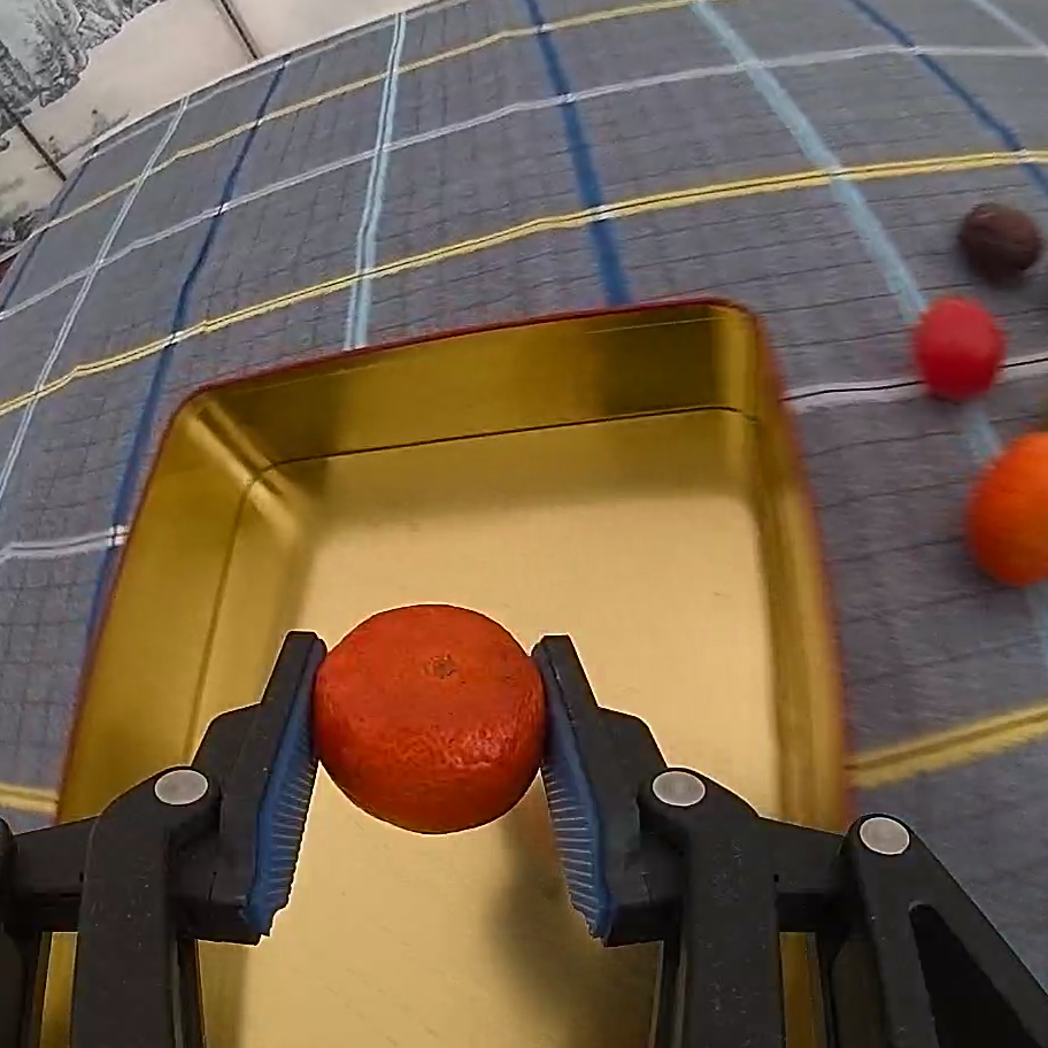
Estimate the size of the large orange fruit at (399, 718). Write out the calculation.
True size ≈ 3.2 cm
Opposite edges: (314, 718), (544, 718)
Size in pixels = 544 − 314 = 230 px
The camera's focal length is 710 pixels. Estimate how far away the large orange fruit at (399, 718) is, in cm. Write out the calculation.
Distance from the camera = focal length × true size ÷ size in pixels = 710 × 3.2 ÷ 230 = 9.9 cm
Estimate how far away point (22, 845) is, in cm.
6.5
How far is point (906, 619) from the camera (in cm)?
14.8
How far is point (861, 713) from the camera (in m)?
0.142
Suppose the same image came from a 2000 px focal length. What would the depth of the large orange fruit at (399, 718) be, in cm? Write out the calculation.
Distance from the camera = focal length × true size ÷ size in pixels = 2000 × 3.2 ÷ 230 = 27.8 cm
